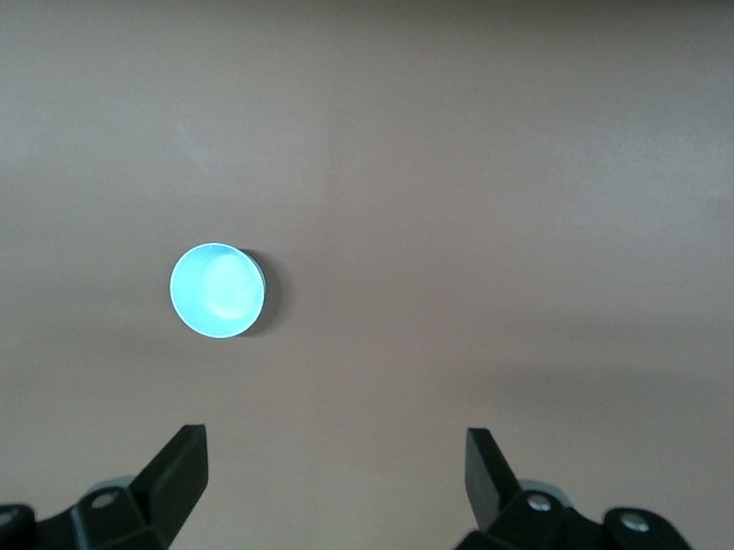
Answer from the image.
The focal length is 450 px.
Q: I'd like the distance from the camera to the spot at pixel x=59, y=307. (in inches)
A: Its depth is about 24.1 in.
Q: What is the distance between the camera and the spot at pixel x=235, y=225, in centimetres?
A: Its depth is about 57.7 cm.
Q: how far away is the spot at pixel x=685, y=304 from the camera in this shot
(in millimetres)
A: About 547 mm from the camera.
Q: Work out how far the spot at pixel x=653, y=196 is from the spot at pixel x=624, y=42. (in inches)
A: About 7.2 in.
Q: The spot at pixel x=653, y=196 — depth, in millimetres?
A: It's about 533 mm away.
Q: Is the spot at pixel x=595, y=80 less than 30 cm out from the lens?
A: no
